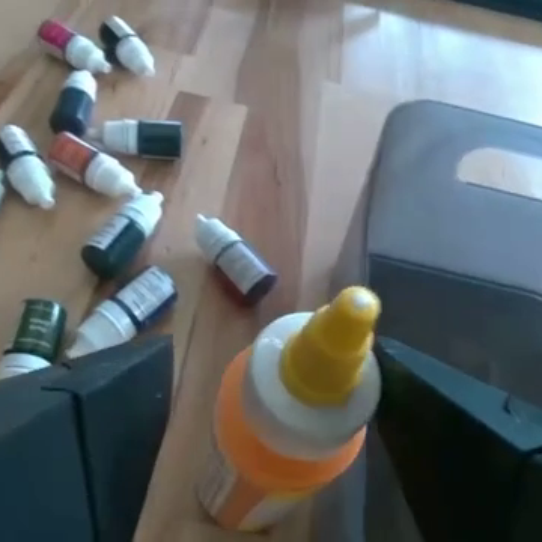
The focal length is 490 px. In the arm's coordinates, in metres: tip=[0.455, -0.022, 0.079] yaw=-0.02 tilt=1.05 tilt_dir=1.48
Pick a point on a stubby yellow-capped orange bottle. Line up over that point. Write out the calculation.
Stubby yellow-capped orange bottle: at (289, 405)
Going straight down, the gripper lands at: (277, 354)
Offset right in the image ≈ -0.001 m
Offset up in the image ≈ -0.017 m
Image right, in the arm's axes = (cos(yaw), sin(yaw)) = (cos(-0.02), sin(-0.02)) = (1.000, -0.020)
Image up, in the arm's axes = (-sin(yaw), cos(yaw)) = (0.020, 1.000)
Move = offset right * image right + offset up * image up = -0.001 * (1.000, -0.020) + (-0.017) * (0.020, 1.000) = (-0.001, -0.017) m
Target = tip + move = (0.455, -0.022) + (-0.001, -0.017) = (0.454, -0.039) m
Distance to move = sqrt((-0.001)^2 + (-0.017)^2) = 0.017 m
Lined up already (within 0.02 m)? 0.017 < 0.02, so yes
